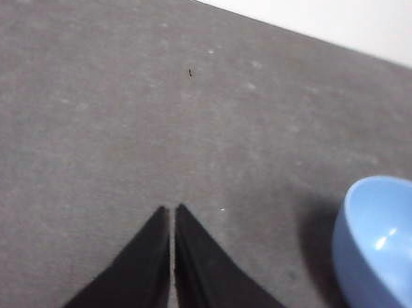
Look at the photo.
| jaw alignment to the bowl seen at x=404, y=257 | 16.7 centimeters right, then 13.3 centimeters down |
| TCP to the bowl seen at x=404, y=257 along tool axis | 14.9 centimeters |
